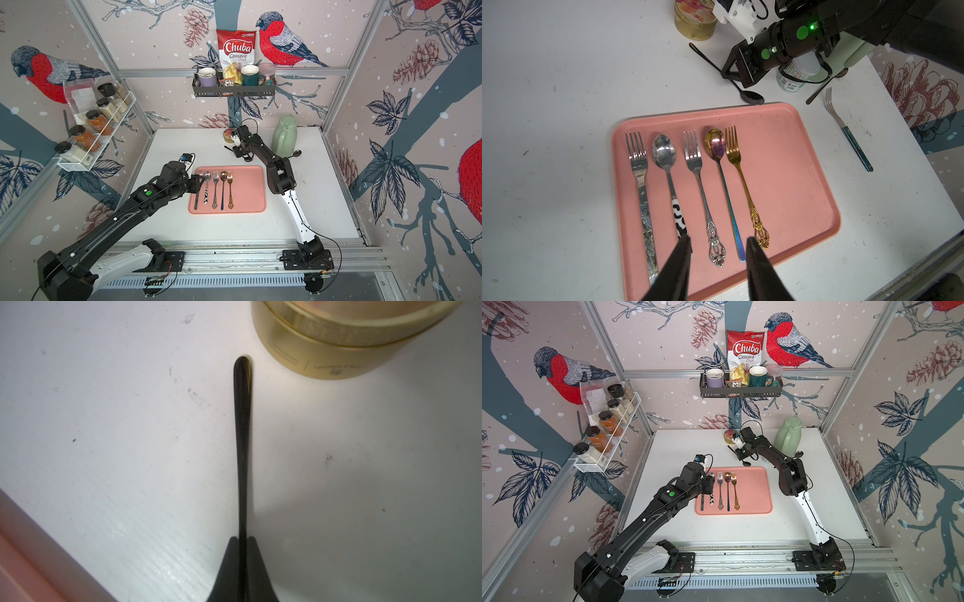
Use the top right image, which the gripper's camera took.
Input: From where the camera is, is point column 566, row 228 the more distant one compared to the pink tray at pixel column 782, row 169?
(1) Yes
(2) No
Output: 2
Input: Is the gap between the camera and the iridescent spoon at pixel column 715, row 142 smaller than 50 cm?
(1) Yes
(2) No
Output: 1
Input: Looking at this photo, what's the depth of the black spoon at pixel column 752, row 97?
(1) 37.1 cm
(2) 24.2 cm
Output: 1
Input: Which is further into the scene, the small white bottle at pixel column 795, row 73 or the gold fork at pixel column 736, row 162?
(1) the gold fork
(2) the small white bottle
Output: 2
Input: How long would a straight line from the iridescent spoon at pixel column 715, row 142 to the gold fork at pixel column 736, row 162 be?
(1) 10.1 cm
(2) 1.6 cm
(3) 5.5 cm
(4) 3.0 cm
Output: 3
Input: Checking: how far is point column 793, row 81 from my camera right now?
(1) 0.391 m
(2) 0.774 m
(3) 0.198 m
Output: 1
